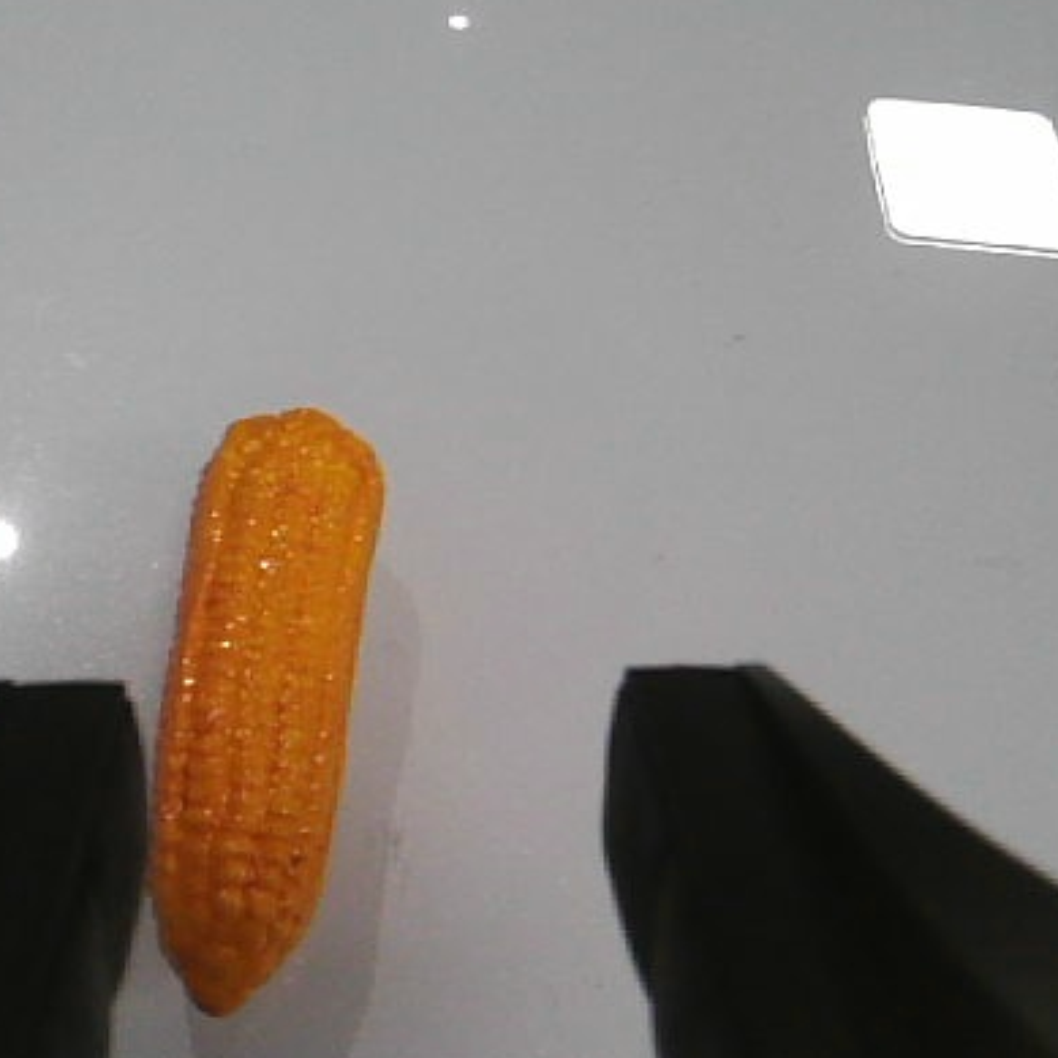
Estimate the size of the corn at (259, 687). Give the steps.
Physical size ≈ 13.4 cm
Edge pixels: (212, 1013), (301, 408)
Size in pixels = √((301 - 212)² + (1013 - 408)²) = 612 px
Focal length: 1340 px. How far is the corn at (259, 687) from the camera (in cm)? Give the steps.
Depth = focal length × physical size / size in pixels = 1340 × 13.4 / 612 = 29.3 cm
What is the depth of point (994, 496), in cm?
37.1
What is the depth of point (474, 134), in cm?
44.5
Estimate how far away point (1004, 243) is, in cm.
42.7
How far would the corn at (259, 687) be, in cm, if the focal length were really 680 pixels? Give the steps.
Depth = focal length × physical size / size in pixels = 680 × 13.4 / 612 = 14.9 cm
